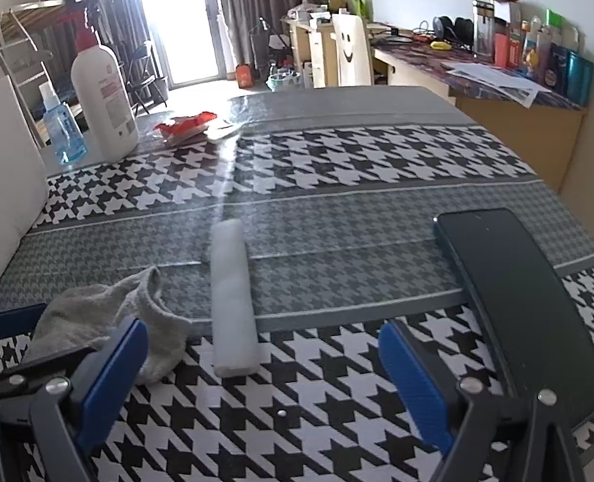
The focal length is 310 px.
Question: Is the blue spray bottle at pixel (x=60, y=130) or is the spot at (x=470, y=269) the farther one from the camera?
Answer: the blue spray bottle at pixel (x=60, y=130)

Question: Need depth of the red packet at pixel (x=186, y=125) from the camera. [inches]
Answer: 12.4 inches

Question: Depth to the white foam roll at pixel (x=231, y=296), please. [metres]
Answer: 0.160 metres

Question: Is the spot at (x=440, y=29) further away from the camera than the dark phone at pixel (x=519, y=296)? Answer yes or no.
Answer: yes

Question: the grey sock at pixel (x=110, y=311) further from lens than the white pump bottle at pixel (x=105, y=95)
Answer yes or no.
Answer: no

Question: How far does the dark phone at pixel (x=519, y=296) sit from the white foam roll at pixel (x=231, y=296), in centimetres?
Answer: 16.3 centimetres

